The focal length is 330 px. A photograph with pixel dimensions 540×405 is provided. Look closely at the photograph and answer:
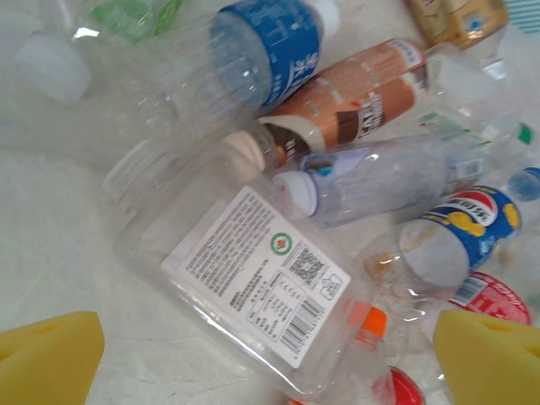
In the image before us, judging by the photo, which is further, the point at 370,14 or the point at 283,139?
the point at 370,14

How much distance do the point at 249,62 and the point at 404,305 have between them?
0.629 feet

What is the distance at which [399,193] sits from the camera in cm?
24.1

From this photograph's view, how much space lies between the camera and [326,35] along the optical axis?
0.237 metres

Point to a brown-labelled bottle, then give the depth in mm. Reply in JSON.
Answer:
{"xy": [354, 101], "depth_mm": 220}

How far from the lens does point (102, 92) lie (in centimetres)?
20.9

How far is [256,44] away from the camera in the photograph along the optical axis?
18.8cm

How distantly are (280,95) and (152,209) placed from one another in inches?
4.45

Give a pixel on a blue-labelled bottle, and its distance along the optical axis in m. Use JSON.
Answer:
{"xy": [270, 51], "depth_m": 0.192}

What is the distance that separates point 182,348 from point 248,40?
18.8 centimetres

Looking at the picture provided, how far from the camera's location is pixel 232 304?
6.62 inches

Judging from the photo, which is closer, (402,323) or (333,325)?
(333,325)

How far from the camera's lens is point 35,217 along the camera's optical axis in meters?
0.184

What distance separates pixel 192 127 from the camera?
0.593 feet

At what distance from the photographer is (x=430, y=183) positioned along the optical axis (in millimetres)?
249

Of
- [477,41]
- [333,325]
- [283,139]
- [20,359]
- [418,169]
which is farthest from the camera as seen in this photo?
[477,41]

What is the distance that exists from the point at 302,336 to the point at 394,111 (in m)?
0.169

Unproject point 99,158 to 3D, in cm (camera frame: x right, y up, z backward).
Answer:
(-10.1, 2.8, -20.2)

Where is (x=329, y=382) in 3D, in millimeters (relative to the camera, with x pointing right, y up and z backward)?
(36, -99, -182)

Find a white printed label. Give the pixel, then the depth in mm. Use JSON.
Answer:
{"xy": [253, 278], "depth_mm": 176}
